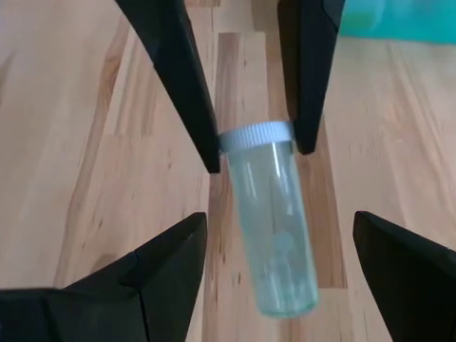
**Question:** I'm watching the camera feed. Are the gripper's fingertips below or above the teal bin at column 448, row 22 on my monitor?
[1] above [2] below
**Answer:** 2

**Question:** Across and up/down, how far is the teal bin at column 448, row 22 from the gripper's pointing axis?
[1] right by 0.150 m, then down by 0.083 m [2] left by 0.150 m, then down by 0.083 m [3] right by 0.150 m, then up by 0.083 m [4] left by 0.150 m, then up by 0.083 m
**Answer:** 3

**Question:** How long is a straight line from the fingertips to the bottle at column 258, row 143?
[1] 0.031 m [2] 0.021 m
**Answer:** 1

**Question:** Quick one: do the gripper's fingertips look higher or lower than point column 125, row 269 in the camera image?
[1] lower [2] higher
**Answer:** 2

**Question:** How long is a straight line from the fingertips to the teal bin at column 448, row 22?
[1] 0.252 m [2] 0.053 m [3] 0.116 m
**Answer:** 1

